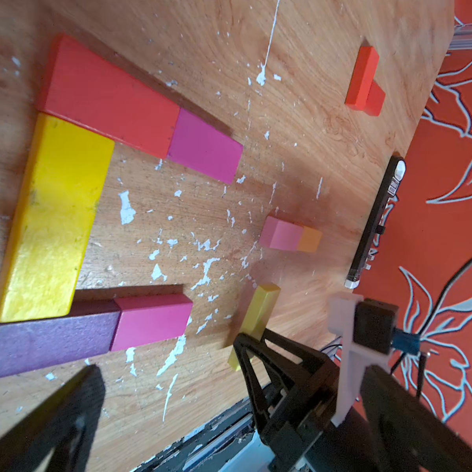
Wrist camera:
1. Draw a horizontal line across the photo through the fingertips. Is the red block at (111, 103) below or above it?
Above.
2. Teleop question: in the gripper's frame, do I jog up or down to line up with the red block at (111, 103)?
Up.
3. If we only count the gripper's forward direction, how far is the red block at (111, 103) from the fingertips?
7.1 cm.
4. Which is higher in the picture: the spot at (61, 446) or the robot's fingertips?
The robot's fingertips.
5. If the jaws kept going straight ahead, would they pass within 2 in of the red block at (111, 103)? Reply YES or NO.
NO.
